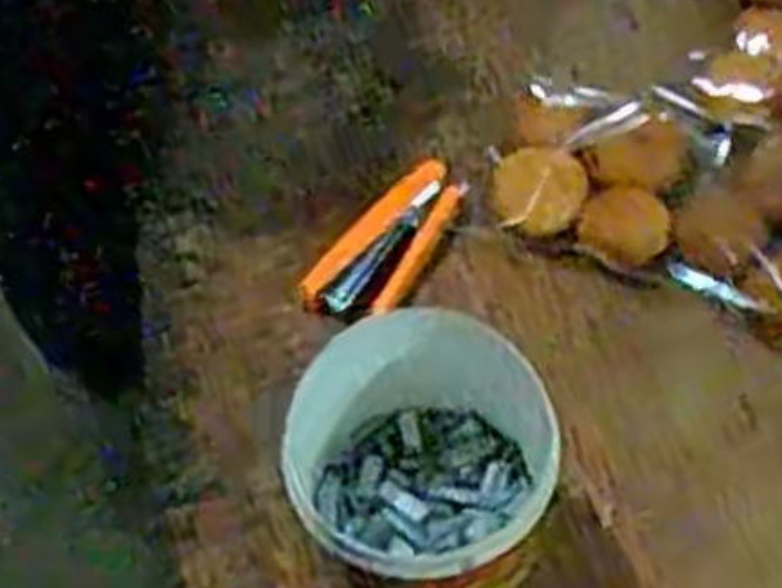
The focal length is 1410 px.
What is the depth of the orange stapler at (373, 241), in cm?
72.9
